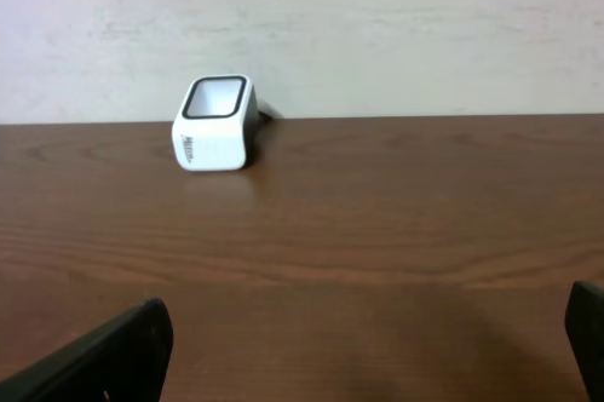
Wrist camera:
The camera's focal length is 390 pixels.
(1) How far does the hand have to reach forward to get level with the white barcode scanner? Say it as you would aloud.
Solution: thirty-nine centimetres
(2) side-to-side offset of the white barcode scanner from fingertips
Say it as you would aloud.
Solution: left by seventeen centimetres
